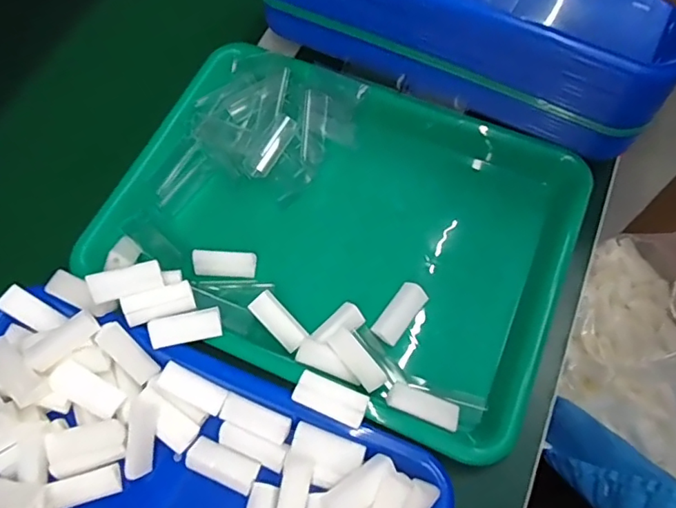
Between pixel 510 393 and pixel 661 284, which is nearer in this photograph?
pixel 510 393

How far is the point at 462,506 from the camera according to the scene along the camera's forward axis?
345mm

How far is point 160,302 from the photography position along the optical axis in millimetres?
361

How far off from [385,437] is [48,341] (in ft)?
0.758

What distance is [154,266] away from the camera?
0.356 metres

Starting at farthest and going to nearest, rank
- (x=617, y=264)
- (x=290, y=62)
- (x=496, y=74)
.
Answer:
(x=617, y=264), (x=290, y=62), (x=496, y=74)

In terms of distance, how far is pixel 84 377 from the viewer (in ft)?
1.140

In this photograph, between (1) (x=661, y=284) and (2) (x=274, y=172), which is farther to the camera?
(1) (x=661, y=284)

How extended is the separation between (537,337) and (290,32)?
12.79 inches

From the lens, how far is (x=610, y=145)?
1.321ft

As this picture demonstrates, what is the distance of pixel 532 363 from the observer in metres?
0.360

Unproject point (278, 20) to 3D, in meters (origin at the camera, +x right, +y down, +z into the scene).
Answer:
(-0.052, -0.202, 0.464)

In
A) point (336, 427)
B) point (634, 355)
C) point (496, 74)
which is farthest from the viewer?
point (634, 355)

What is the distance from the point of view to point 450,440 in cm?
33.5

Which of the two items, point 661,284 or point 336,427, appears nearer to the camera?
point 336,427

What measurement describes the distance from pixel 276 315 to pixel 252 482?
0.108m

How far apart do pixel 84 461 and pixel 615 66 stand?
1.406 feet

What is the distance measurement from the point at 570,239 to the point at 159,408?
0.311 meters

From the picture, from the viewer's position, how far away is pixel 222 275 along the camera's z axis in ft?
1.315

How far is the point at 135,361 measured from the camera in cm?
35.9

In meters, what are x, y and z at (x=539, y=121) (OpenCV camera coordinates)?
(0.157, -0.102, 0.415)

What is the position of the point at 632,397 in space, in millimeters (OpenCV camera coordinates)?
(419, 205, 762)

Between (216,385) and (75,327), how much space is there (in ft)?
0.352
